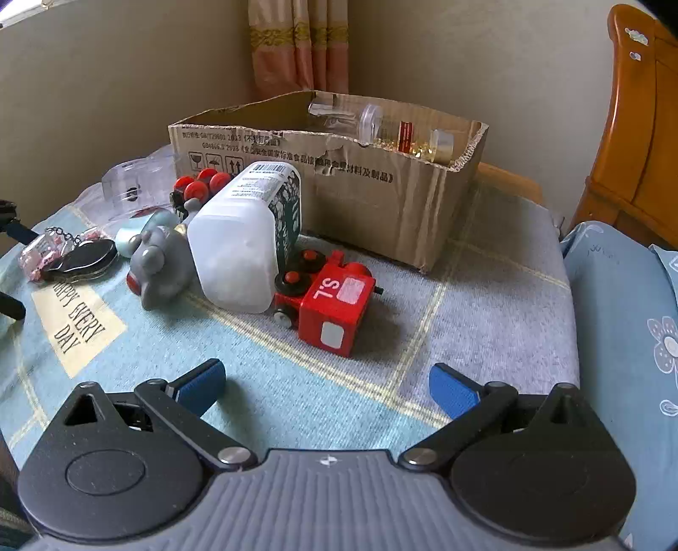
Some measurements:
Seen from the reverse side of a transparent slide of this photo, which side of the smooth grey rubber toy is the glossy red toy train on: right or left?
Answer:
left
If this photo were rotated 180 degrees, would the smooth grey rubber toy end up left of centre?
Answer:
no
